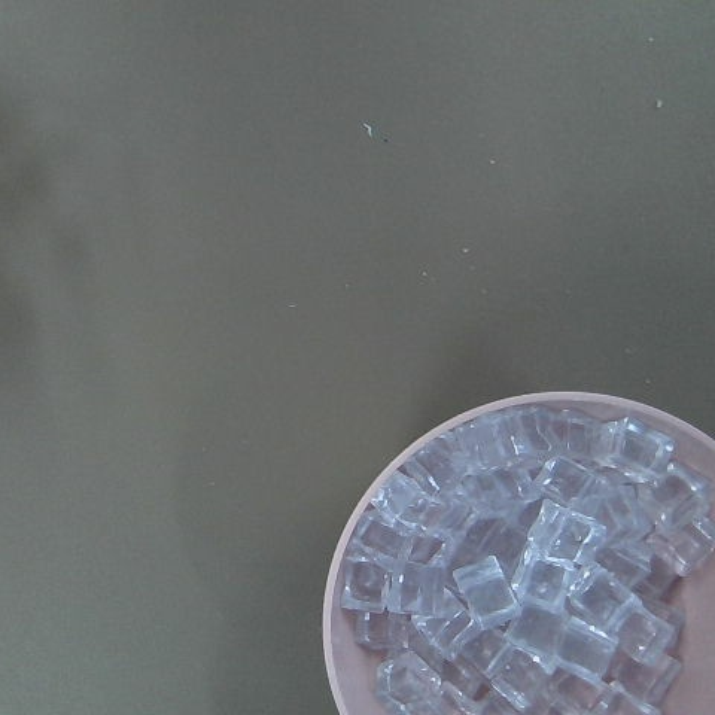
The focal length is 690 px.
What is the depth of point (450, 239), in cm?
37.9
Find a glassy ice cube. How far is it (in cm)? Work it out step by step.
Location: (480, 581)
Edge pixels: (473, 564), (501, 622)
Size in the image = √((501 − 473)² + (622 − 564)²) = 64 px
Physical size ≈ 3.0 cm
Distance = focal length × physical size ÷ size in the image = 690 × 3.0 ÷ 64 = 32.3 cm
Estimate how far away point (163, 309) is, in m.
0.391
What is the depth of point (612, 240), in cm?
37.3
